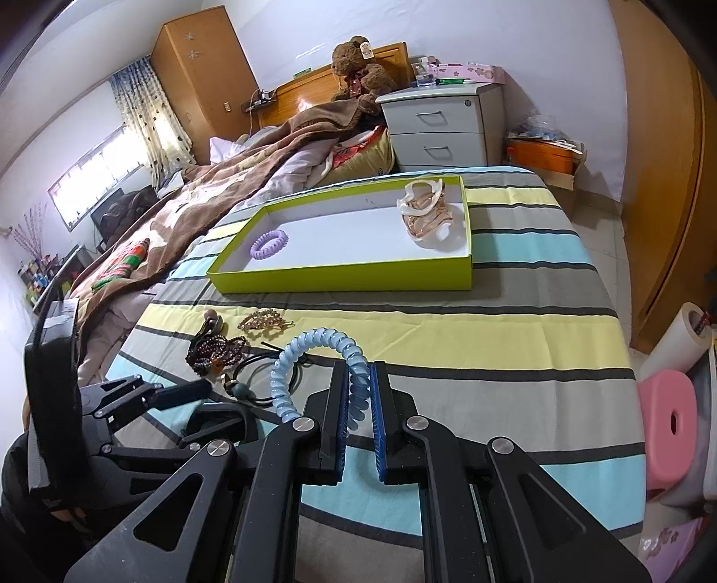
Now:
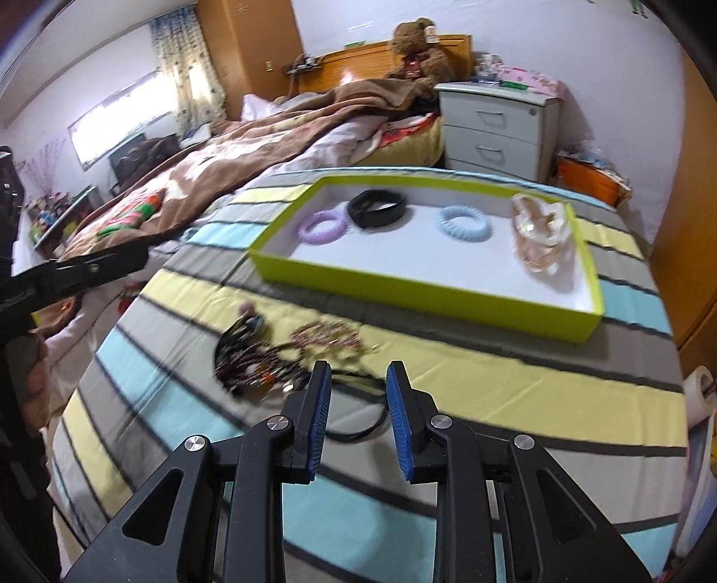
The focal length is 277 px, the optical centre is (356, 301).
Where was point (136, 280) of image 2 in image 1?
[132, 322]
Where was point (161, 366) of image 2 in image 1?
[154, 370]
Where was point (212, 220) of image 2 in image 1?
[187, 258]
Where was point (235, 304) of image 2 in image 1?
[203, 314]
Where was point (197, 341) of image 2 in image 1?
[178, 346]
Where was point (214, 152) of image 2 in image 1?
[188, 198]
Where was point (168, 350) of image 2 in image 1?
[158, 358]
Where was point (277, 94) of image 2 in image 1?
[239, 133]
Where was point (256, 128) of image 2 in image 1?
[223, 170]
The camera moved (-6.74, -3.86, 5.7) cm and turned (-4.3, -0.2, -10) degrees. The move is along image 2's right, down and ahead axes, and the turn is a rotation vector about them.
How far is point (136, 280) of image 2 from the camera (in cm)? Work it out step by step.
In image 1: (132, 322)
Lens distortion: too large to triangulate
Depth by eye ≈ 48.9 cm
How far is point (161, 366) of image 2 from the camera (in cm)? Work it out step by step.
In image 1: (154, 370)
Lens distortion: too large to triangulate
Depth by eye ≈ 19.7 cm
